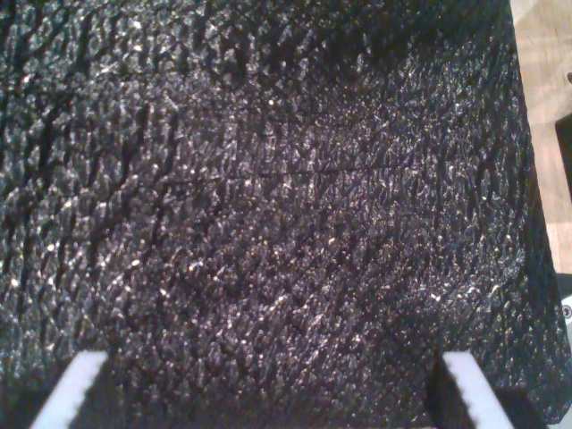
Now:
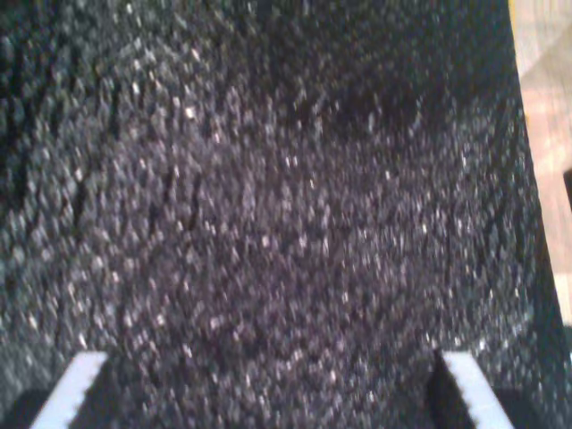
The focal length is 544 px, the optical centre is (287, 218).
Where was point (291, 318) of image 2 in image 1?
[275, 262]
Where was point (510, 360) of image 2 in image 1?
[501, 304]
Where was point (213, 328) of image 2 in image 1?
[192, 269]
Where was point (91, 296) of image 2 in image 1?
[61, 239]
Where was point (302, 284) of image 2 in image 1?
[286, 228]
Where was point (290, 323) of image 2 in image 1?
[273, 267]
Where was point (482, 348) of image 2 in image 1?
[471, 291]
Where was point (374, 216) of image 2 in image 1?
[362, 159]
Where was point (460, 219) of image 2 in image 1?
[451, 162]
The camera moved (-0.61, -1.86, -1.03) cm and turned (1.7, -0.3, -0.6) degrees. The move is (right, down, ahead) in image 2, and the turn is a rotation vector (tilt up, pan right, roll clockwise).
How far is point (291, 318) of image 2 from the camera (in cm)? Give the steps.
Match in image 1: (275, 262)
Lens distortion: small
With the camera's turn undone = (275, 262) rotated by (-1.7, 0.3, 0.6) degrees = (277, 278)
Parallax in y = 278 - 318 = -40 px
Pixels from centre = 278 - 218 = 60 px
Depth = (focal length * move down - pixels from centre * move ahead) / parallax = (544 * (-1.86) - 60 * (-1.03)) / (-40) = (-1011.84 - (-61.8)) / (-40) = -950.04 / (-40) = 23.8 cm
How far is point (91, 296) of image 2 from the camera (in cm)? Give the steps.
Match in image 1: (61, 239)
Lens distortion: small
With the camera's turn undone = (61, 239) rotated by (-1.7, 0.3, 0.6) degrees = (64, 253)
Parallax in y = 253 - 296 = -43 px
Pixels from centre = 253 - 218 = 35 px
Depth = (focal length * move down - pixels from centre * move ahead) / parallax = (544 * (-1.86) - 35 * (-1.03)) / (-43) = (-1011.84 - (-36.05)) / (-43) = -975.79 / (-43) = 22.7 cm
